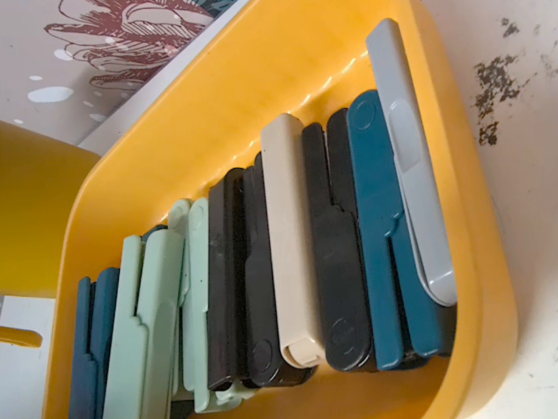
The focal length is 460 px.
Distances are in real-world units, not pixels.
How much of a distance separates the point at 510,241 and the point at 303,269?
111 millimetres

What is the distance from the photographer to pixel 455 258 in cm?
13.9

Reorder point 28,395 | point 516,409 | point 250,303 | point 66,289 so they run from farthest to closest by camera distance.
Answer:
point 28,395
point 66,289
point 250,303
point 516,409

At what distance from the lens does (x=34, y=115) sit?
2.551 ft

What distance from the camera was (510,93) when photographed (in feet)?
0.700

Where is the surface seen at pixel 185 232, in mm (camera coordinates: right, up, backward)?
(-65, -17, -381)

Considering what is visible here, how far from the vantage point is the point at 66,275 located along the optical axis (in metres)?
0.426

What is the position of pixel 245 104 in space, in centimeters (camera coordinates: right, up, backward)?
(-1.9, 6.9, -34.3)

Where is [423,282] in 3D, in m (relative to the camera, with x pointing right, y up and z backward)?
(0.064, -0.030, -0.193)

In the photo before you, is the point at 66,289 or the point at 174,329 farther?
the point at 66,289

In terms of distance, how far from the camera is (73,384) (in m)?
0.379

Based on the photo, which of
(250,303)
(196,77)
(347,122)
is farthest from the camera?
(196,77)

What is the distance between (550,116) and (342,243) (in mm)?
121

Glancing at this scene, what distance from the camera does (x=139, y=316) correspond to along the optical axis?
1.149 ft

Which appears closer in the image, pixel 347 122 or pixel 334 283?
pixel 334 283

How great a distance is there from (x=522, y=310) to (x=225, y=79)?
0.234 metres

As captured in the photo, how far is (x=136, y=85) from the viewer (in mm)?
686

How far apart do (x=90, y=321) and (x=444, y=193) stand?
322mm

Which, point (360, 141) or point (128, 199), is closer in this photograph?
point (360, 141)

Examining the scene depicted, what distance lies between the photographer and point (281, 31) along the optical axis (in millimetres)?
294

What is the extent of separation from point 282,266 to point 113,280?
0.587 feet

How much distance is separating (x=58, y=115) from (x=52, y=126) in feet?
0.107

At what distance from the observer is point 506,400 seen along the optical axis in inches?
7.12
